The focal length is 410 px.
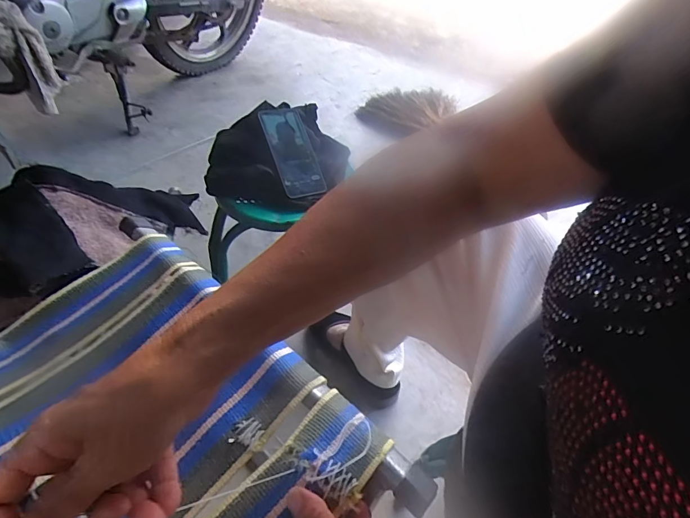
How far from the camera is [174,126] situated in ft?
4.307

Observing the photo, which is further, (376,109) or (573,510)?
(376,109)

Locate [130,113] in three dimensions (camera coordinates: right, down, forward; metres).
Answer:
(-0.647, -0.438, 1.236)

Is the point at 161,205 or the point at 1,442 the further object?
the point at 161,205

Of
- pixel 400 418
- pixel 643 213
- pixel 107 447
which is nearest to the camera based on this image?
pixel 643 213

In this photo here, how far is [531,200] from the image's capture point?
0.254 meters

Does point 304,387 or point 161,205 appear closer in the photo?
point 304,387

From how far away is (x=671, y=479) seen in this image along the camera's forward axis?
125 millimetres

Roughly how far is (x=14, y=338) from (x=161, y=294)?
0.123 metres

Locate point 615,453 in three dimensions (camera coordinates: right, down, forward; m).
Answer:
(0.093, 0.067, 0.141)

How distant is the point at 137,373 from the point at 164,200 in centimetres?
50.2

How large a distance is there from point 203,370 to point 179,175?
107.2 centimetres

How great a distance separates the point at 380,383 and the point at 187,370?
0.502 m

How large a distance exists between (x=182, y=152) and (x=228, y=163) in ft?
2.026

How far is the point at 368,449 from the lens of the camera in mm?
273

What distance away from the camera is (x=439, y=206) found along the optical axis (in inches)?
9.83

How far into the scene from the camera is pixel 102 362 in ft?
1.083

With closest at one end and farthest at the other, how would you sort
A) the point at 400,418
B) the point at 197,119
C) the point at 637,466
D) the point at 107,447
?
the point at 637,466 < the point at 107,447 < the point at 400,418 < the point at 197,119

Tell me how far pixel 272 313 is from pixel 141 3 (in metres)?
1.289

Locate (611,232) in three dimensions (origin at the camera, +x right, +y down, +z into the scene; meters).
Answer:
(0.115, -0.011, 0.177)

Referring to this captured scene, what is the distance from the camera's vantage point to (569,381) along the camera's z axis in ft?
0.553

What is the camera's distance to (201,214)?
1.027 meters

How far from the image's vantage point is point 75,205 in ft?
1.813
